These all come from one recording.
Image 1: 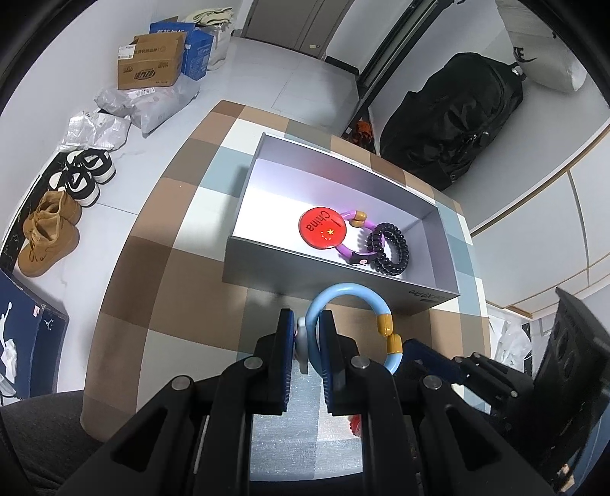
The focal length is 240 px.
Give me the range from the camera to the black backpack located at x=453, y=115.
35.0 centimeters
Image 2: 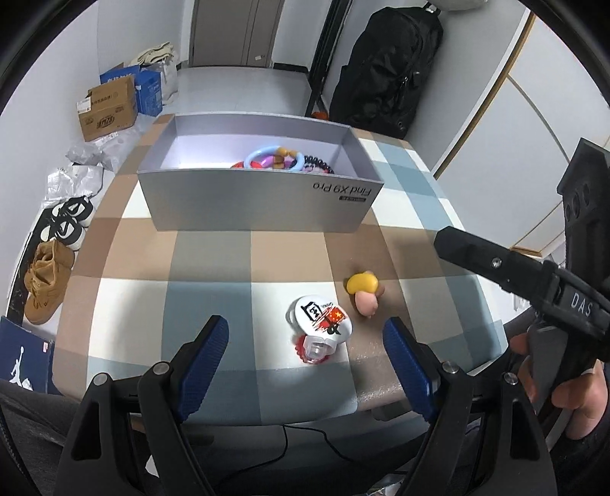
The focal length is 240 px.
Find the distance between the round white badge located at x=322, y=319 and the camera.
14.9 centimeters
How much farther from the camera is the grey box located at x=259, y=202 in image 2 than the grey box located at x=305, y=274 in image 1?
2.5 centimeters
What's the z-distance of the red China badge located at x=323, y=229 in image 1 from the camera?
20.3 centimeters
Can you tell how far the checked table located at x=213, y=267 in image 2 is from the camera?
16.6 centimeters
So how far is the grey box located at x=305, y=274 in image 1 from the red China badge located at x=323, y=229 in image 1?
7.4 centimeters
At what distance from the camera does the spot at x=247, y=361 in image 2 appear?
13.7 centimeters
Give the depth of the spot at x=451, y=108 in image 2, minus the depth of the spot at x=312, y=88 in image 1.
-89.9 centimeters
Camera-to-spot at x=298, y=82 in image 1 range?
123.0 centimeters
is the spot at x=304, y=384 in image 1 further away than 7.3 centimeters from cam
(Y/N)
Y
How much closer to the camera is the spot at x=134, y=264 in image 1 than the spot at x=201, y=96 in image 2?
103.0 centimeters
